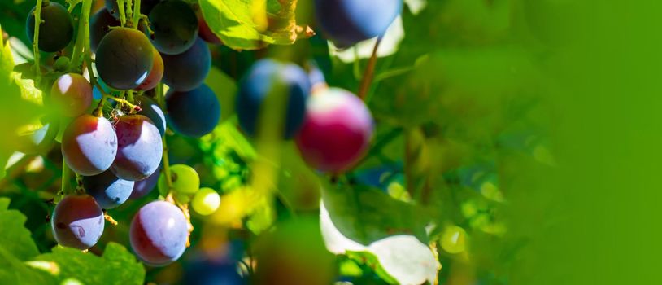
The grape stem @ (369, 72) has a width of 0.2 centimeters.
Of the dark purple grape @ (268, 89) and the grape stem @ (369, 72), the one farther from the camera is the grape stem.
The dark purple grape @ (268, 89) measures 1.7 centimeters across.
